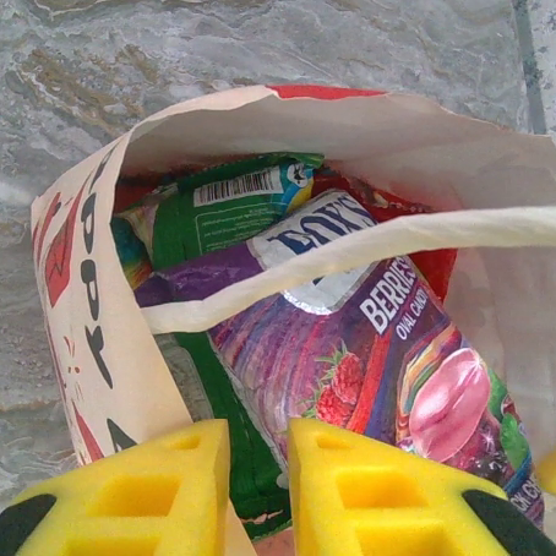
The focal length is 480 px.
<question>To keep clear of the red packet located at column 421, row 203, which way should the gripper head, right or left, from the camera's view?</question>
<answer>Left.</answer>
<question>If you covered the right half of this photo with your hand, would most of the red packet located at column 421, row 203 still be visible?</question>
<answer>No.</answer>
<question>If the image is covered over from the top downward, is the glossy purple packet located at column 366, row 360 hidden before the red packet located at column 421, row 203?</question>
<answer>No.</answer>
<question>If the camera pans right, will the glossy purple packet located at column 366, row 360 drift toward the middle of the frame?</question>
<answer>Yes.</answer>
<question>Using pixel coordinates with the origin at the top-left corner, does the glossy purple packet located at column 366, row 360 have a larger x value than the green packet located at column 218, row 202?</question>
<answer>Yes.</answer>
